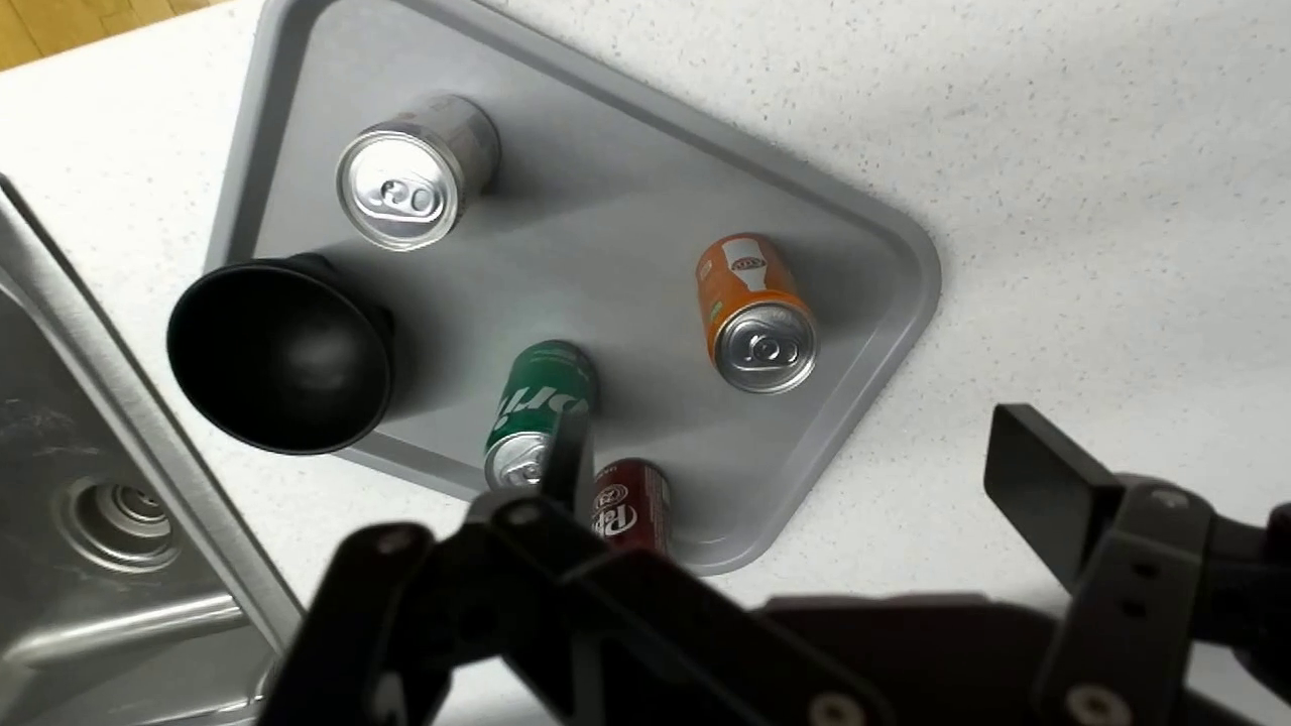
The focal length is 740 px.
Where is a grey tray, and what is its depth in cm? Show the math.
Position in the image: (633, 179)
Endpoints: (234, 144), (842, 441)
Size in the image = √((842 − 234)² + (441 − 144)²) = 677 px
True size ≈ 41.2 cm
Distance = focal length × true size ÷ size in the image = 740 × 41.2 ÷ 677 = 45.0 cm
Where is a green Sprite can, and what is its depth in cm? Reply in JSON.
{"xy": [549, 389], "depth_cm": 42.1}
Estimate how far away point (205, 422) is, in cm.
50.3
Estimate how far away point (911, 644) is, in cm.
8.6
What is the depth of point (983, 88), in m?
0.417
